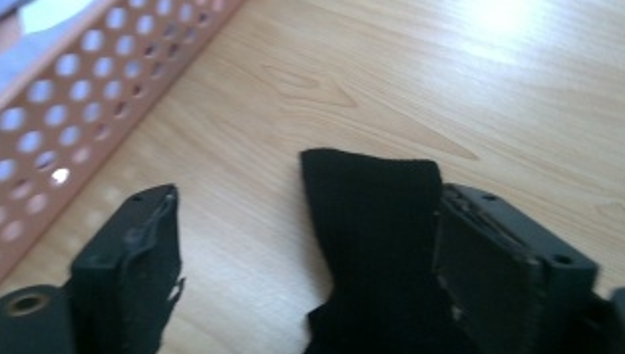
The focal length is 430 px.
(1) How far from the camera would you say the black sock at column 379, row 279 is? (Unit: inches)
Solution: 7.9 in
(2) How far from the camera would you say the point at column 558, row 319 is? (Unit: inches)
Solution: 2.7 in
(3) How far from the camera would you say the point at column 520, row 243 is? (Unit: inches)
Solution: 3.0 in
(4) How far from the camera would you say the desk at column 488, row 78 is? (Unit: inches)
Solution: 10.7 in
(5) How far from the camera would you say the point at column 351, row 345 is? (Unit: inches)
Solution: 7.4 in
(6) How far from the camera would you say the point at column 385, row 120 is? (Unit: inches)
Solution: 9.9 in
